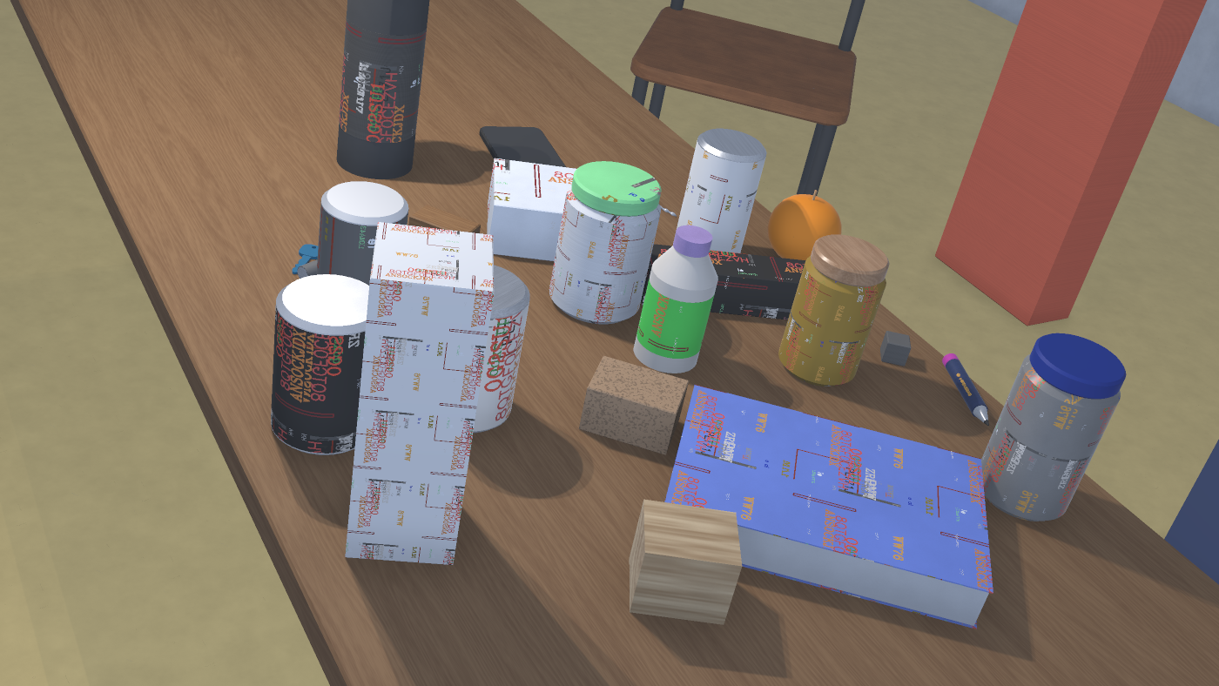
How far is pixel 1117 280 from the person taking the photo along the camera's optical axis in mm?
3160

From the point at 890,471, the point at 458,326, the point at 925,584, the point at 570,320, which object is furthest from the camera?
the point at 570,320

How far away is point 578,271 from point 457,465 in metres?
0.335

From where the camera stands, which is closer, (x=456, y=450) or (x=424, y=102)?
(x=456, y=450)

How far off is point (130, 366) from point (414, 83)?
1170mm

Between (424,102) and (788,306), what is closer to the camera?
(788,306)

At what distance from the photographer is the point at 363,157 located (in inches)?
49.80

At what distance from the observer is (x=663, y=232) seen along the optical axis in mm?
1292

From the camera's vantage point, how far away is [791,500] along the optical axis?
90.9 cm

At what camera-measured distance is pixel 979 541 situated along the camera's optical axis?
908mm

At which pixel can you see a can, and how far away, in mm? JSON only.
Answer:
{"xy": [319, 363], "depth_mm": 866}

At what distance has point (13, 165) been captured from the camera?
2.678 meters

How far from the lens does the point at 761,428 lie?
38.42 inches

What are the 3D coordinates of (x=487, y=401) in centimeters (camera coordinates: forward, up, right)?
(94.8, -4.3, -9.0)

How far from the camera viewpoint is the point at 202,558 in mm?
1848

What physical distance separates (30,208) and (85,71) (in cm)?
132.6

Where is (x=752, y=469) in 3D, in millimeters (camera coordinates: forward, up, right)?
(931, -92, 103)

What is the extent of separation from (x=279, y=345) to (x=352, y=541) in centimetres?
14.8
